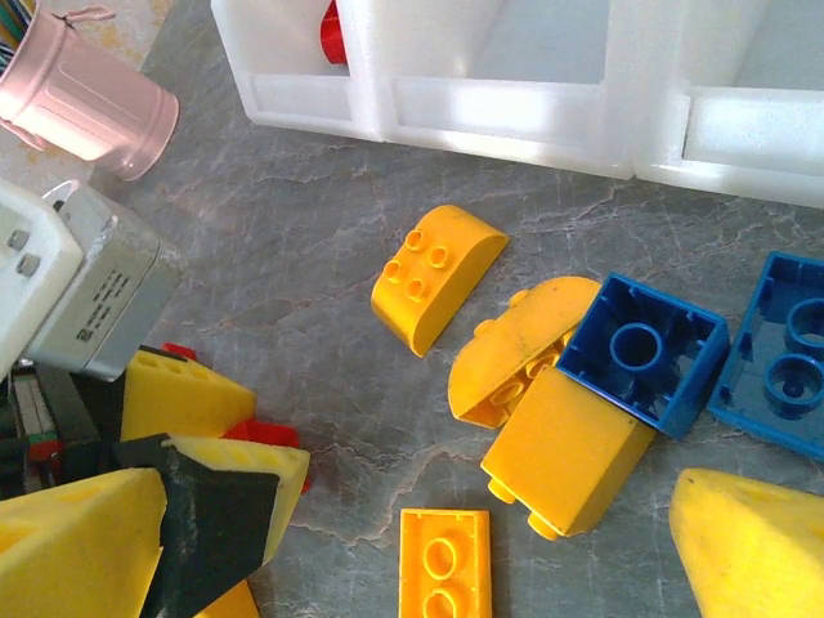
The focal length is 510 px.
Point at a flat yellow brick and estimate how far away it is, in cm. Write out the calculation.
Location: (444, 560)
Edge pixels: (399, 563), (491, 563)
Size in the image = 491 - 399 = 92 px
Actual size: about 3.3 cm
Depth = focal length * actual size / size in the image = 510 * 3.3 / 92 = 18.3 cm
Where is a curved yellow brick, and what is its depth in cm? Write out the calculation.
Location: (438, 273)
Edge pixels: (391, 328), (475, 216)
Size in the image = sqrt((475 - 391)^2 + (328 - 216)^2) = 140 px
Actual size: about 6.0 cm
Depth = focal length * actual size / size in the image = 510 * 6.0 / 140 = 21.9 cm
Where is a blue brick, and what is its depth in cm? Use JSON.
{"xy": [641, 350], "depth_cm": 14.0}
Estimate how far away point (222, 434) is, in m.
0.23
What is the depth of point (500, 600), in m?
0.17
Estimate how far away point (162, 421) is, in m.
0.21
